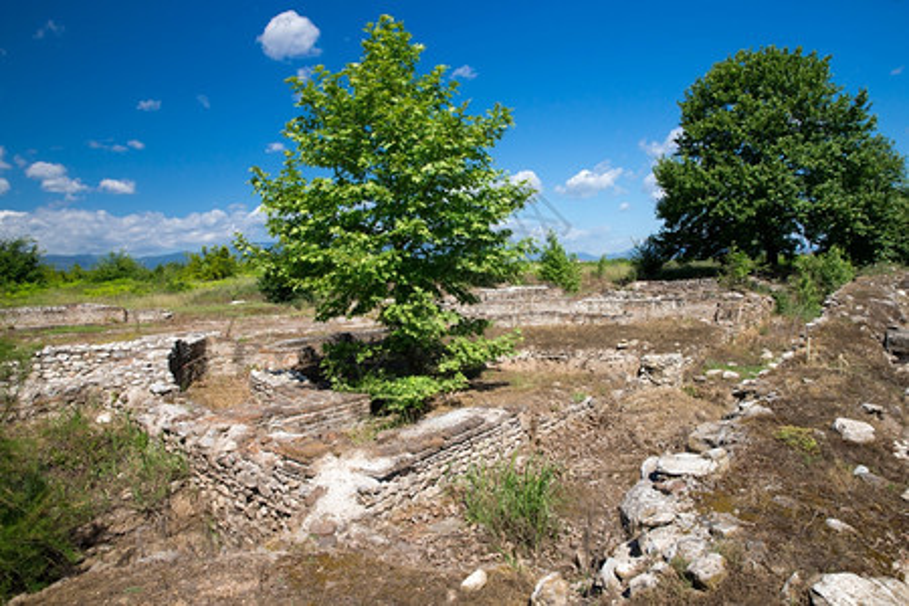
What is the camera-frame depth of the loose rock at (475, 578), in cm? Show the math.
Opposite edges: (461, 590), (486, 571)
Physical size parallel to the image plane ≈ 27.8 cm
Size in the image = √((486 − 461)² + (590 − 571)²) = 31 px
Focal length ≈ 460 px
Distance = focal length × physical size / size in the image = 460 × 27.8 / 31 = 412.5 cm
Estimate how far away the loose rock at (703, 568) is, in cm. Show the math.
Opposite edges: (684, 571), (727, 571)
Physical size parallel to the image plane ≈ 30.1 cm
Size in the image = 727 − 684 = 43 px
Distance = focal length × physical size / size in the image = 460 × 30.1 / 43 = 322.0 cm
